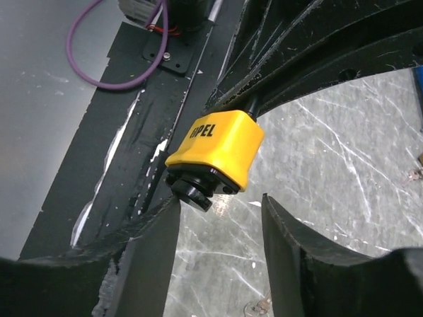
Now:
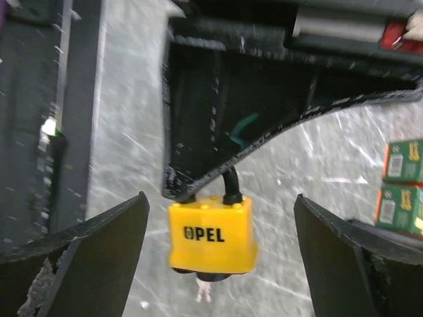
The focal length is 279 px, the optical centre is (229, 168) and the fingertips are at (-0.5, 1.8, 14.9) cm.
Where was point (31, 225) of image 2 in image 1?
[127, 217]
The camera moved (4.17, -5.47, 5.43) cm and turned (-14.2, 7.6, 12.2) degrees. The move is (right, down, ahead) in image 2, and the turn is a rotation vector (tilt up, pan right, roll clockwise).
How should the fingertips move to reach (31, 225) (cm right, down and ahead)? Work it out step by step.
Match in image 1: (127, 217)
Lens distortion: small
Without the rotation = (127, 217) rotated by (14.2, -7.6, -12.2) degrees = (92, 174)
Parallax in x = 92 - 31 = 61 px
Pixels from centre = 92 - 229 = -137 px
Depth = (focal length × move right - pixels from centre × move ahead) / parallax = (279 × 4.17 - (-137) × 5.43) / 61 = (1163.43 - (-743.91)) / 61 = 1907.34 / 61 = 31.3 cm
Right of the camera ≈ -22.4 cm
Down from the camera ≈ 6.4 cm
From the fingertips = (right, down, depth) - fingertips = (-22.4, 6.4, 31.3) - (-0.5, 1.8, 14.9) = (-21.9, 4.6, 16.4) cm
Between the fingers? no
